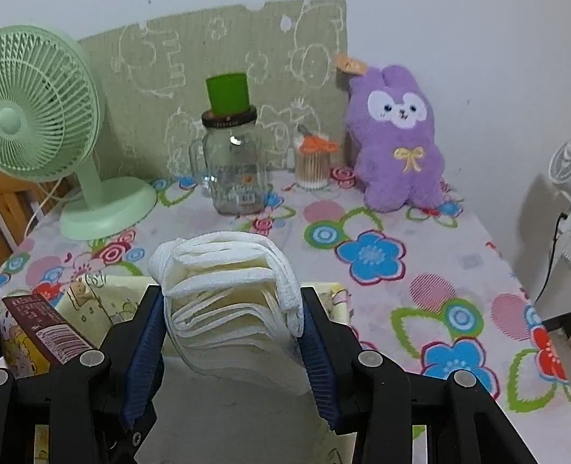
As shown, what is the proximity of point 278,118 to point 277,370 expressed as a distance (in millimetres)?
469

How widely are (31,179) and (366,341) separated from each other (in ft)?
1.449

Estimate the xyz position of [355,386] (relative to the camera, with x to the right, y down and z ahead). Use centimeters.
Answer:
(1.9, 3.9, 7.6)

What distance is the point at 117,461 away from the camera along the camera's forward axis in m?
0.061

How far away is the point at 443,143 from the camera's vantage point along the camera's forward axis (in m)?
0.541

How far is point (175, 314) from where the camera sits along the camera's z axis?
0.101m

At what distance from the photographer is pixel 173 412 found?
8.60 inches

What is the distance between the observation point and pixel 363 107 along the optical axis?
0.430 meters

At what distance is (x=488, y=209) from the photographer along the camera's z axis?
0.624 meters

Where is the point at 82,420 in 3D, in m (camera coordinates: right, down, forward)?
(-0.040, 0.041, 0.051)

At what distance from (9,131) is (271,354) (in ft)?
1.245

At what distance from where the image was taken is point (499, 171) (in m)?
0.572

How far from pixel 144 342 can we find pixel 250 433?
0.556 feet

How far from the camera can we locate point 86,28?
15.55 inches

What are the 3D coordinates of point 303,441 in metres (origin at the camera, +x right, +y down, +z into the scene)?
(0.018, 0.148, 0.200)

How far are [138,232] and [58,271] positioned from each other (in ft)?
0.425

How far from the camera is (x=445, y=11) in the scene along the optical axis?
40.4cm

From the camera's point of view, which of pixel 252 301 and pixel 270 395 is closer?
pixel 252 301

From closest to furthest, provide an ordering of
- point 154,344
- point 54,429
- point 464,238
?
point 54,429 → point 154,344 → point 464,238

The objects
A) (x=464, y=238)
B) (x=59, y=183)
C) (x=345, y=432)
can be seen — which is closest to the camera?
(x=345, y=432)

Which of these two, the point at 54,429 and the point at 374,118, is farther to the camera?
the point at 374,118

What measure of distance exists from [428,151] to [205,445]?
1.385 ft
